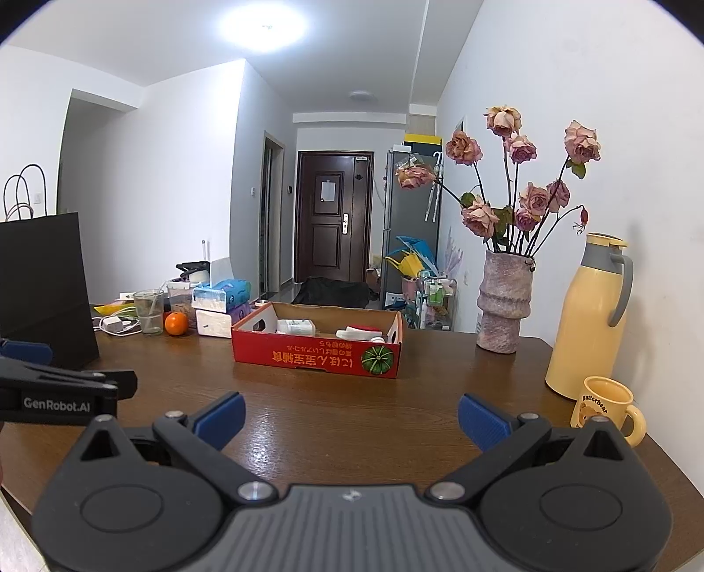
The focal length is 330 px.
The range from the camera to the surface at column 148, row 127 is 2.63 meters.
The range from the camera to the surface at column 441, row 254 is 2.98 meters.
The range from the camera to the surface at column 456, row 62 is 2.13 meters.
The range from the camera to the surface at column 416, row 118 is 3.46 meters.
The range from the camera to the surface at column 226, row 140 is 2.66 meters.
The range from the camera to the surface at column 606, row 263 is 0.46 meters.
The scene depth at the surface at column 418, row 258 is 2.90 meters.
The segment joining the surface at column 456, row 62 and the surface at column 418, row 258 has a length of 1.90 meters.
